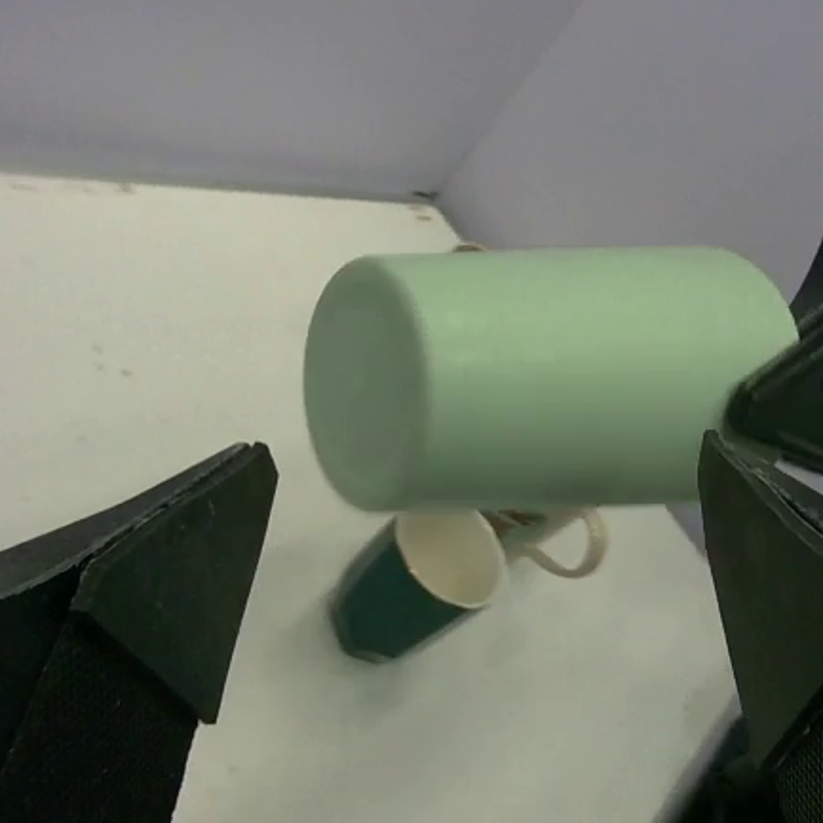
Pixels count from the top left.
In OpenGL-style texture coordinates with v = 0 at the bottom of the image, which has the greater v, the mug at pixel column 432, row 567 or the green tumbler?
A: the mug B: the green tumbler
B
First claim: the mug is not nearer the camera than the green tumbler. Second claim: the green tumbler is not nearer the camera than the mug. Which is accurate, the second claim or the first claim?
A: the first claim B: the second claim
A
